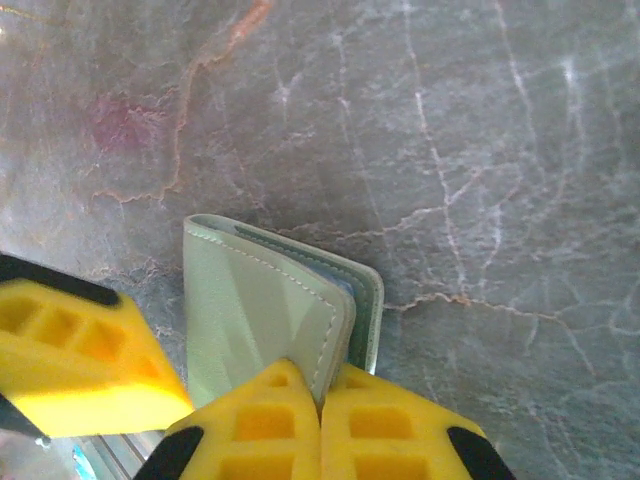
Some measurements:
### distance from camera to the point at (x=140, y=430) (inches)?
4.5 inches

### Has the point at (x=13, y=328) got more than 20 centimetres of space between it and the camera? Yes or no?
no

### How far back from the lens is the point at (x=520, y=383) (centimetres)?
7.6 centimetres

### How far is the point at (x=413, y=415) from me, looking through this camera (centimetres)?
6.8 centimetres

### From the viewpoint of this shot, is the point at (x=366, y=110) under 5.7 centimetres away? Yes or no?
no

